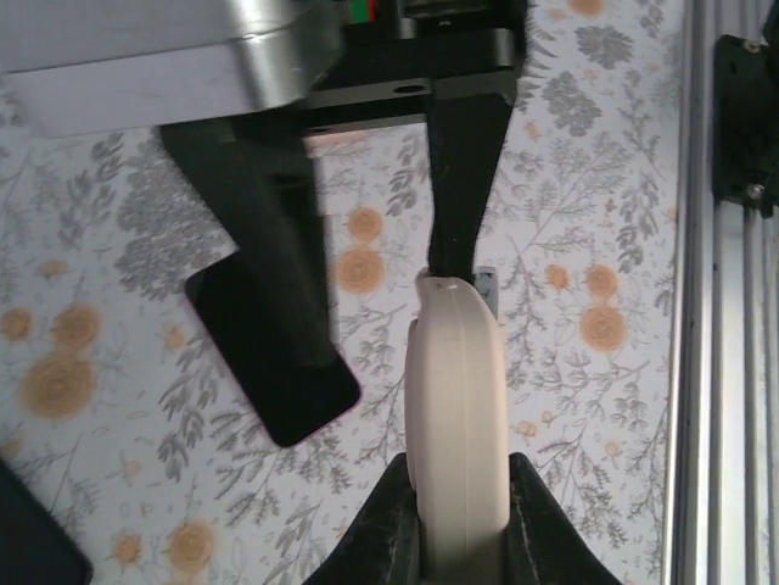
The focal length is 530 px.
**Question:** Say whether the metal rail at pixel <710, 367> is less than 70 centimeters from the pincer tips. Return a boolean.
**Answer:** True

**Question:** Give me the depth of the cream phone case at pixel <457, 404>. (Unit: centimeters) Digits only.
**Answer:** 6.8

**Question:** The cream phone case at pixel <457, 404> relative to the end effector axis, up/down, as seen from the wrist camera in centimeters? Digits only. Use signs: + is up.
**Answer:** 2.9

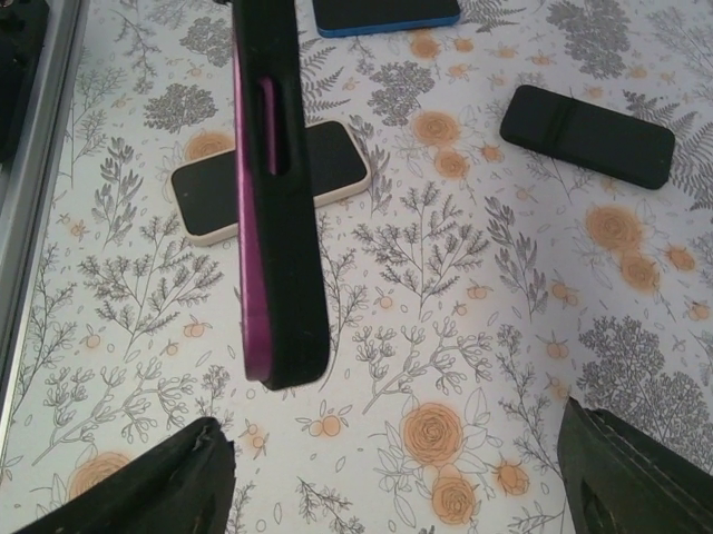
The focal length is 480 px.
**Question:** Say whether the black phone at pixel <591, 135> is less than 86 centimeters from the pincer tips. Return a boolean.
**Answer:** True

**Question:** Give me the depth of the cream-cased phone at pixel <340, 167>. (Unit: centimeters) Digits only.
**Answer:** 38.5

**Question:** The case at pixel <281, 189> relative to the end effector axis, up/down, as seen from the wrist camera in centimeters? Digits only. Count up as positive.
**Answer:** 4.6

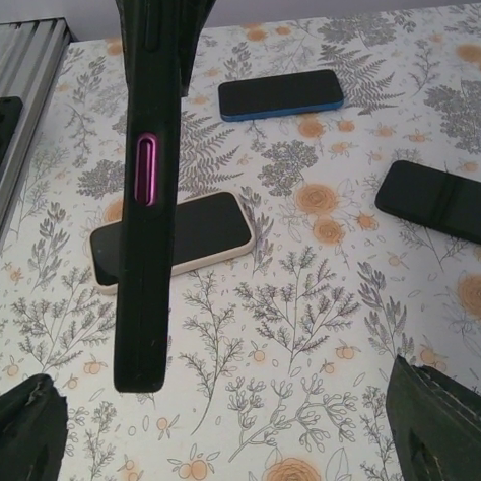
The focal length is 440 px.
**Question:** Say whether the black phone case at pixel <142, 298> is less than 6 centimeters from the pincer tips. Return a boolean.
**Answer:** True

